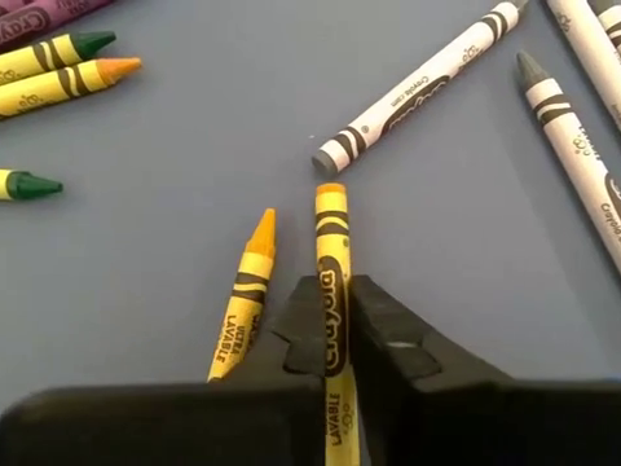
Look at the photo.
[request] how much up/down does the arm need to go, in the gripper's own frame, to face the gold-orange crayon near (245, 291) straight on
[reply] 6 mm up
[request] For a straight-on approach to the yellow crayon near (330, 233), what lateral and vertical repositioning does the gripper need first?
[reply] 2 mm left; 18 mm up
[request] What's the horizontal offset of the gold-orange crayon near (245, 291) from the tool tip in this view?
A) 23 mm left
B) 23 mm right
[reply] A
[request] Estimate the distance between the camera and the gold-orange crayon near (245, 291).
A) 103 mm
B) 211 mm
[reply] A
